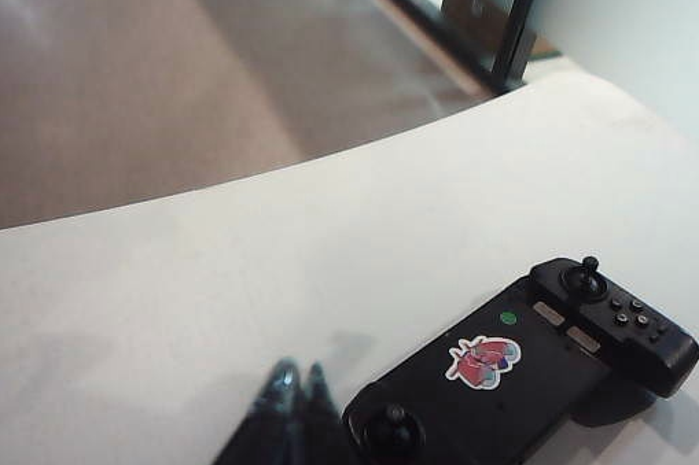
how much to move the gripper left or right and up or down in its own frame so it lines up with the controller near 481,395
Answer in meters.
0.077 m to the right, 0.224 m down
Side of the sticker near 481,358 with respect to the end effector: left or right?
right
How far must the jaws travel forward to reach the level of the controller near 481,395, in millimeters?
180 mm
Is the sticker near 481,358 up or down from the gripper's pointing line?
down
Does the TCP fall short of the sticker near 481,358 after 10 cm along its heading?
yes
